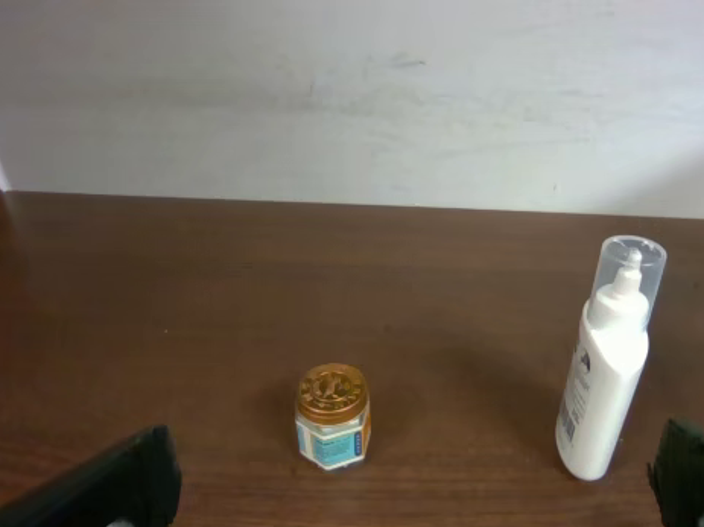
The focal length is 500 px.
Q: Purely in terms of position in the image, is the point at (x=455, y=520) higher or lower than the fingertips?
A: lower
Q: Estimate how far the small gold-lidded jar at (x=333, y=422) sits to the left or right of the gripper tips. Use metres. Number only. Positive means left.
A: 0.047
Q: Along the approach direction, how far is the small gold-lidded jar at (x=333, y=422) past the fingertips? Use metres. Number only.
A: 0.133
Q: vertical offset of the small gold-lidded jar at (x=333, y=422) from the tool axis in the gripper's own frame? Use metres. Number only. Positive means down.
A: 0.116
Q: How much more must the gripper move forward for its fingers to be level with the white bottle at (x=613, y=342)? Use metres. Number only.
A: 0.129
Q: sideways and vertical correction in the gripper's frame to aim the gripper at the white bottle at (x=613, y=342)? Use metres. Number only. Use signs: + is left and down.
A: [-0.093, 0.062]
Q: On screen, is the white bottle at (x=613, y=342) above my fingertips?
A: yes
